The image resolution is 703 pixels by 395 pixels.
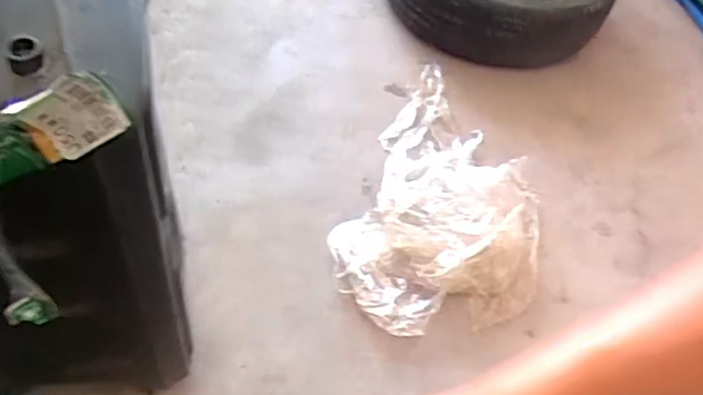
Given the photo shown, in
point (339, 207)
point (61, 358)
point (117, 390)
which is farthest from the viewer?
point (339, 207)

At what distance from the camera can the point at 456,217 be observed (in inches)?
46.86

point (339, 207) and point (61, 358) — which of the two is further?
point (339, 207)

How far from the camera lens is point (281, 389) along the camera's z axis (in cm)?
105.9

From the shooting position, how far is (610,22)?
5.429ft

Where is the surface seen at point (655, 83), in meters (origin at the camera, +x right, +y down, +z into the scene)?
(0.722, -0.272, 1.527)

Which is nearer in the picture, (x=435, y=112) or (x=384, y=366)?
(x=384, y=366)

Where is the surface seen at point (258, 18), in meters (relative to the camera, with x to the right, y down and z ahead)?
(-0.221, -0.427, 1.530)

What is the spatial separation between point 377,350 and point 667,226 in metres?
0.68

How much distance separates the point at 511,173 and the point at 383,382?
504 millimetres

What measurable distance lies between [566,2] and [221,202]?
850mm

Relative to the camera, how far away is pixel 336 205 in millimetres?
1261

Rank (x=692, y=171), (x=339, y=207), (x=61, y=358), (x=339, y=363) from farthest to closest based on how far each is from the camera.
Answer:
(x=692, y=171) → (x=339, y=207) → (x=339, y=363) → (x=61, y=358)

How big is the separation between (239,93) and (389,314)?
1.983ft

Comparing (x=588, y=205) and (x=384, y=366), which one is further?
(x=588, y=205)

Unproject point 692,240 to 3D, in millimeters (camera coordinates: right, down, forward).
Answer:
(689, 87, 1298)

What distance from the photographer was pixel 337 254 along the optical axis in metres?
1.15

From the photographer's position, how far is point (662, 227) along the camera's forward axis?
1.32 meters

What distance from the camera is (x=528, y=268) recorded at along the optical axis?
119.7cm

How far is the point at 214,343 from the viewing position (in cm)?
108.1

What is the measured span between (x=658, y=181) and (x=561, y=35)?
1.273ft

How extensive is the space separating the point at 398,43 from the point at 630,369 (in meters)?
1.33

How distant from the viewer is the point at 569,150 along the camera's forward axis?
145.8 centimetres
